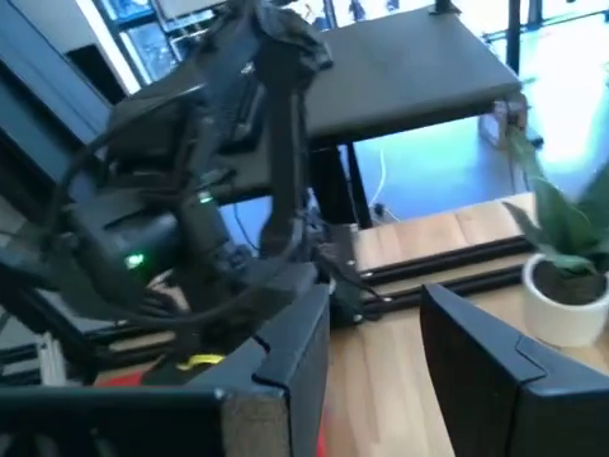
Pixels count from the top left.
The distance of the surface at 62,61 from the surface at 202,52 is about 3.10 m.
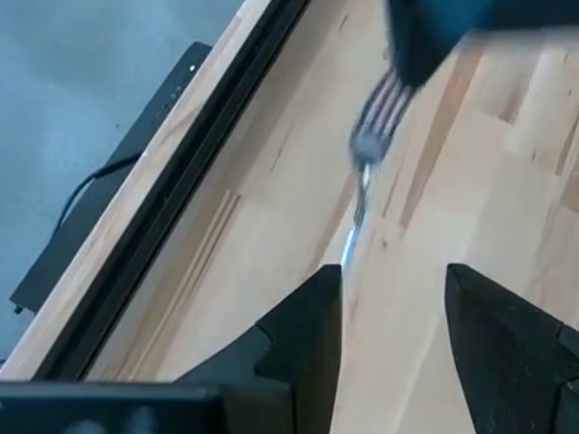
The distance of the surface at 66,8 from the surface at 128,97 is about 0.33 m.
